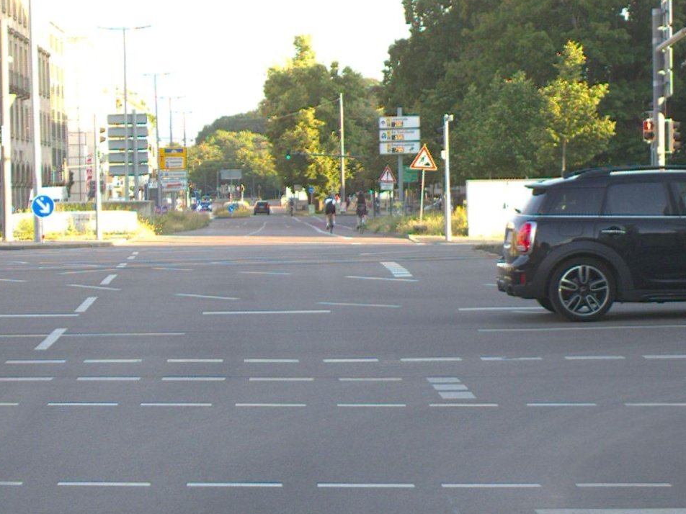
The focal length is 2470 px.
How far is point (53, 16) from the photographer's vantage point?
64505mm

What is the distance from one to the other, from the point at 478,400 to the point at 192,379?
291 cm

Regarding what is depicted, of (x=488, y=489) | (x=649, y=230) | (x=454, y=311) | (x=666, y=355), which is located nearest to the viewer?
(x=488, y=489)

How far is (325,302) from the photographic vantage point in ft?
97.6

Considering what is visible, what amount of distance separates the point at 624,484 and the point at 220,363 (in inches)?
330

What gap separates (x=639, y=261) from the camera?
26.0 meters

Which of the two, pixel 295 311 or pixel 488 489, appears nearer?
pixel 488 489

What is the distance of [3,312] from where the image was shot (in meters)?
28.7

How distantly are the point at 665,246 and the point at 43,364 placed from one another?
7530 mm

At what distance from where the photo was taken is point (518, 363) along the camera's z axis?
21565 millimetres

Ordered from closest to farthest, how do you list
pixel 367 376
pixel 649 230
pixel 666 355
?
pixel 367 376, pixel 666 355, pixel 649 230

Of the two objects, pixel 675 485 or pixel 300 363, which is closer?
pixel 675 485

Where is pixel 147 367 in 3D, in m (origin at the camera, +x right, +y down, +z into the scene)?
(-1.69, 0.94, 21.20)

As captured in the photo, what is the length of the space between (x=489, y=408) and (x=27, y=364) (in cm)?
529

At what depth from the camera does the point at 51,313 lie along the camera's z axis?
93.9 feet

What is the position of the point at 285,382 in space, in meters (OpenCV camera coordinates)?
(-0.46, 1.00, 19.75)

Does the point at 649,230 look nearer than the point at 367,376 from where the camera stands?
No

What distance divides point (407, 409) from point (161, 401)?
6.00ft

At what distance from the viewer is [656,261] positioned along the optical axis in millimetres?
25981

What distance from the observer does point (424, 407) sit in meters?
17.7

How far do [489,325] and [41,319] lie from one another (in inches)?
206

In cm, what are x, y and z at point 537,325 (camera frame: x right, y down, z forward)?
(201, 71, 2563)

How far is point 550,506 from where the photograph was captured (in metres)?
12.6
